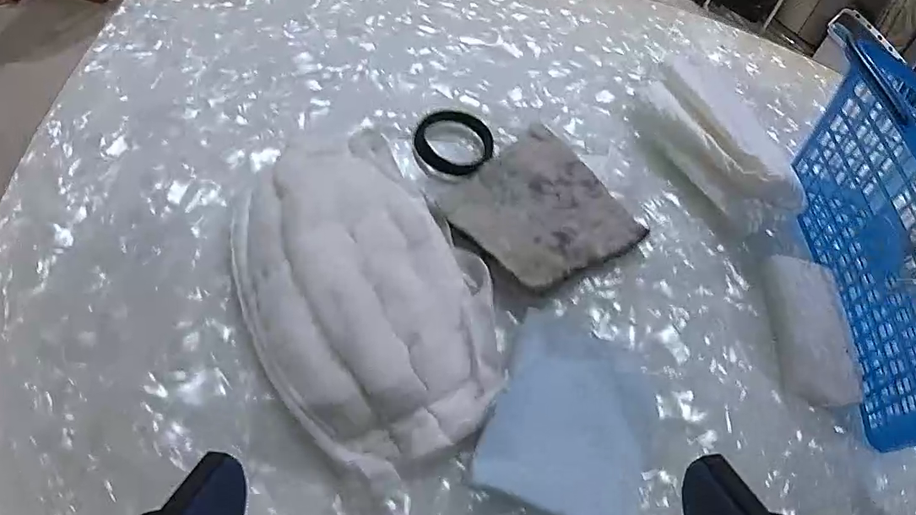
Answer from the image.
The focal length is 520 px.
Of the pair the pale blue folded cloth at pixel [560, 438] and the shiny pearl-patterned table at pixel [282, 93], the one farther out is the shiny pearl-patterned table.
The physical width of the white quilted padded cushion at pixel [360, 312] comes out to 10.4 centimeters.
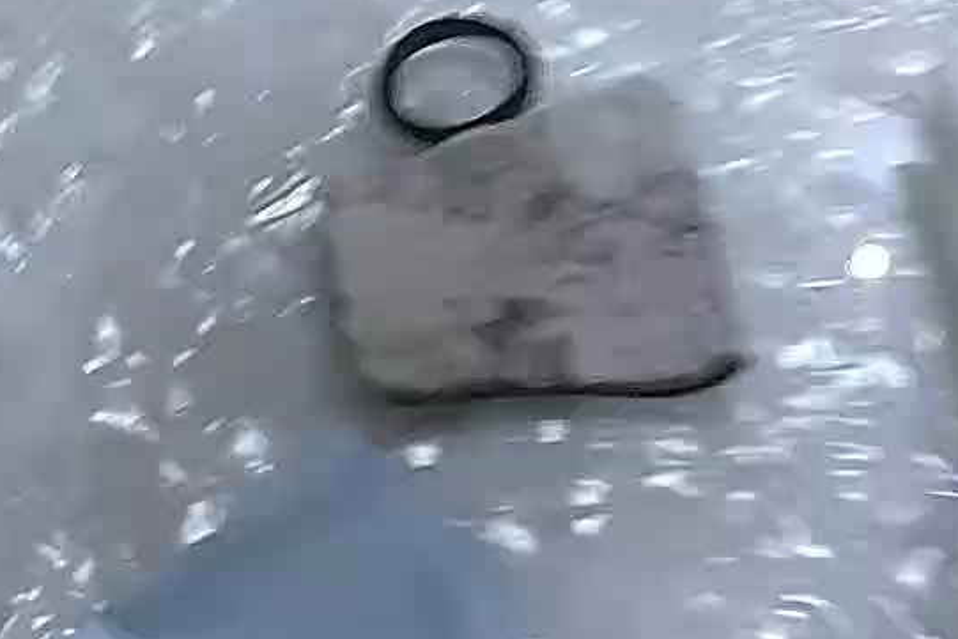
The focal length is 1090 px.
The physical width of the folded grey cloth at pixel [528, 254] comes out to 9.1 centimeters.
